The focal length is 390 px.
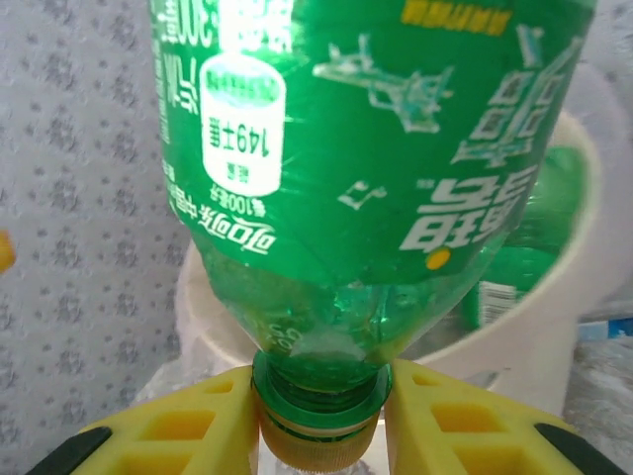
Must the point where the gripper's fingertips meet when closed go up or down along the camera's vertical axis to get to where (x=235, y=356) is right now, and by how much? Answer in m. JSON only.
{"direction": "down", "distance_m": 0.026}

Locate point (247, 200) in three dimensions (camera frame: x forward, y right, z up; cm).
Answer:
(5.5, -1.0, 0.5)

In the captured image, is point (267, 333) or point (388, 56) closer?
point (388, 56)

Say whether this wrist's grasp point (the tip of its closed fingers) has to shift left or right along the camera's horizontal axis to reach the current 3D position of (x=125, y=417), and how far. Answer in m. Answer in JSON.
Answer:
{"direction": "left", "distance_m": 0.035}

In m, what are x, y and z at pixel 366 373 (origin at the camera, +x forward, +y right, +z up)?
(0.076, 0.010, -0.027)

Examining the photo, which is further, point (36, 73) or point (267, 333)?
point (36, 73)

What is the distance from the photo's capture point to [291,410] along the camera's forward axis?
0.081 m

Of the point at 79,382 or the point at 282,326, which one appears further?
the point at 79,382

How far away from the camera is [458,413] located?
71 millimetres

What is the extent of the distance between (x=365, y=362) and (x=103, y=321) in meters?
0.676

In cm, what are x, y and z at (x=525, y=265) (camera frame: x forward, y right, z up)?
(20.2, 10.9, -1.5)

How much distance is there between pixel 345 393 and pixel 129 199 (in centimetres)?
64.3

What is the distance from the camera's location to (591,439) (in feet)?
1.152

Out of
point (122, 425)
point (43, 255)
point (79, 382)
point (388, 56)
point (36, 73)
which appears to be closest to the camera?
point (388, 56)

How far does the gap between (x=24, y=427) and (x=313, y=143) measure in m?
0.741

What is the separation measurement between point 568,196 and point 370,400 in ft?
0.531

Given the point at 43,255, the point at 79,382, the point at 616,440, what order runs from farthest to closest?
the point at 79,382
the point at 43,255
the point at 616,440

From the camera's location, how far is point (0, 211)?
0.510 metres

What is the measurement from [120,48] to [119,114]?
0.319 ft

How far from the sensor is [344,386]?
7.8cm

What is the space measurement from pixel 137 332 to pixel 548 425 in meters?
0.724

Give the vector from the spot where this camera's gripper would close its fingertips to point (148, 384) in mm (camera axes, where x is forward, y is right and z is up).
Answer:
(543, -281, -208)

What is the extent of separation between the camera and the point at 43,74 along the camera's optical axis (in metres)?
0.521

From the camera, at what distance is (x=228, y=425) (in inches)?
2.52

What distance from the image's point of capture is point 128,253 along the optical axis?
2.112 feet

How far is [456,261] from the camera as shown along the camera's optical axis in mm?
61

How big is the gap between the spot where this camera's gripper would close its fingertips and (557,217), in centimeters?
15.9
